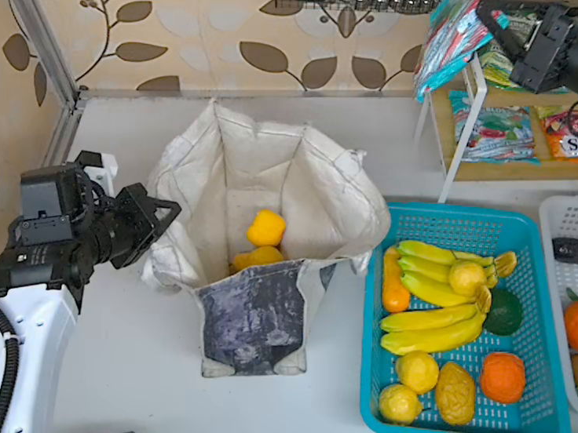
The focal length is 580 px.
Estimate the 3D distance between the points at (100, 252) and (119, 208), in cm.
6.9
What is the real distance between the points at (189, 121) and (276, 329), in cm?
31.0
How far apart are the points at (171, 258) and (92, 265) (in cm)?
12.7
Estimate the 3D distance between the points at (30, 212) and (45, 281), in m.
0.098
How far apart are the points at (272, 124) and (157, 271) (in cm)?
25.0
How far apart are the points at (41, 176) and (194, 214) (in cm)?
30.9
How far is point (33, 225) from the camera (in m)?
0.596
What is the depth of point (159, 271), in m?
0.702
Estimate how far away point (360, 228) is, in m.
0.861
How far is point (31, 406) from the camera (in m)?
0.446
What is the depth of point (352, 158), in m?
0.819
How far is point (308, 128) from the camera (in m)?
0.818
